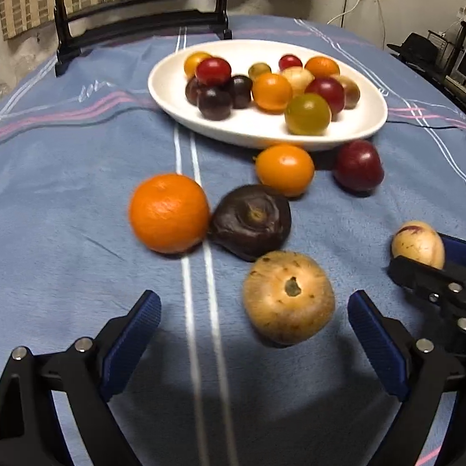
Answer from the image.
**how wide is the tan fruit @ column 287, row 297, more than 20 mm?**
yes

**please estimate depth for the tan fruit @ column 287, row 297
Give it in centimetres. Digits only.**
11.0

